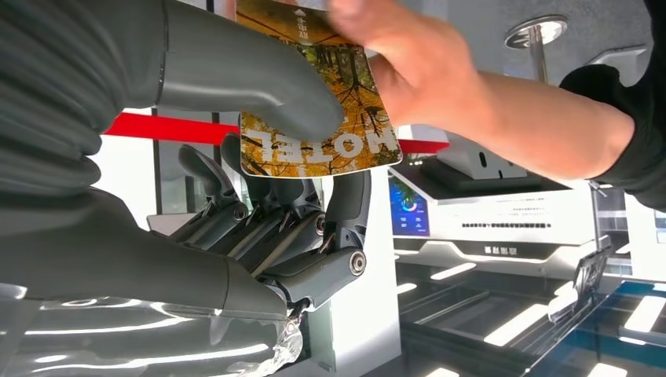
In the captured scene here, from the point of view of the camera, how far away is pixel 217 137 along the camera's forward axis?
2.084 feet

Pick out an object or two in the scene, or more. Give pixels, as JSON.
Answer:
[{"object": "card", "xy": [364, 118]}]
